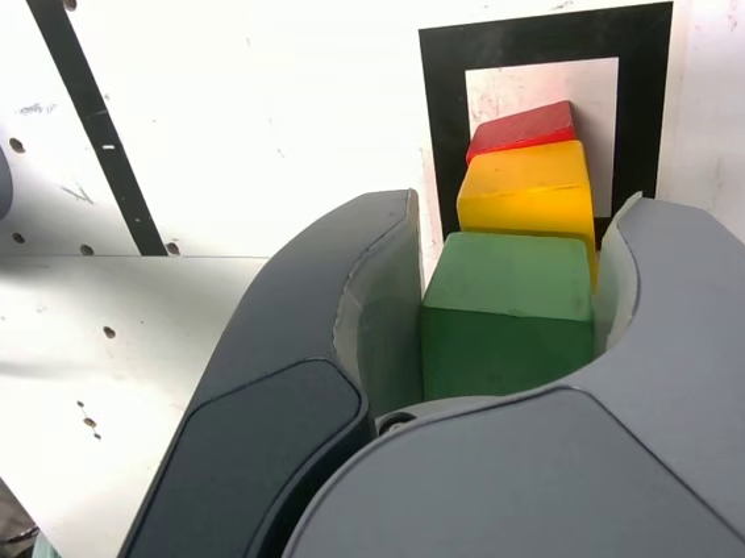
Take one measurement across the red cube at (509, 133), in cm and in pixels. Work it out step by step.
True size ≈ 3.9 cm
Endpoints: (471, 143), (572, 119)
Apparent size = √((572 − 471)² + (143 − 119)²) = 104 px
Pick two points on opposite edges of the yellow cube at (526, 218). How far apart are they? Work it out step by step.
True size ≈ 3.9 cm
Endpoints: (461, 226), (591, 212)
Apparent size = √((591 − 461)² + (226 − 212)²) = 131 px
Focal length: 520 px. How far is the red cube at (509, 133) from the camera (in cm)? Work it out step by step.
Distance from the camera = focal length × true size ÷ apparent size = 520 × 3.9 ÷ 104 = 19.5 cm
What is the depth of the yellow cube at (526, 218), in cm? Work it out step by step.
Distance from the camera = focal length × true size ÷ apparent size = 520 × 3.9 ÷ 131 = 15.5 cm
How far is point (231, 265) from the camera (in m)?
0.300
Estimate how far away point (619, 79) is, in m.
0.206
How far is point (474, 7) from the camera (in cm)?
20.5
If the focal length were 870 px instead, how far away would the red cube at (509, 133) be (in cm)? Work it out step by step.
Distance from the camera = focal length × true size ÷ apparent size = 870 × 3.9 ÷ 104 = 32.6 cm
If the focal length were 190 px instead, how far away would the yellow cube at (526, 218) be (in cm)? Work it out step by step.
Distance from the camera = focal length × true size ÷ apparent size = 190 × 3.9 ÷ 131 = 5.7 cm
